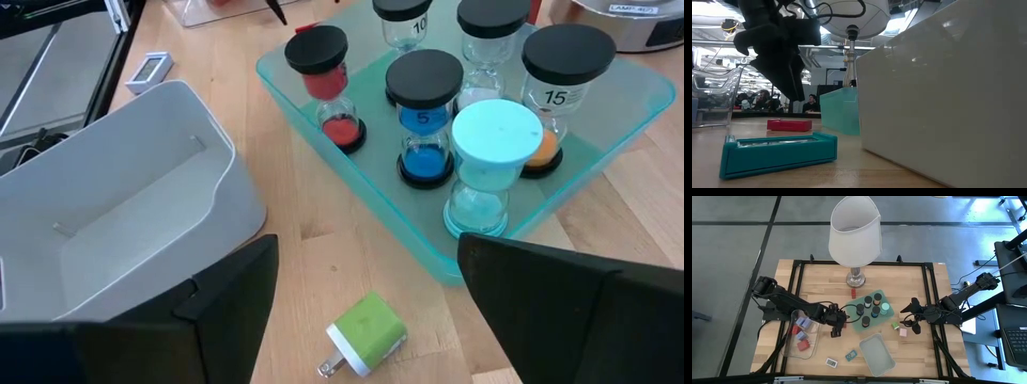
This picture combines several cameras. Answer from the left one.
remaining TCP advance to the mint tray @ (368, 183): 11 centimetres
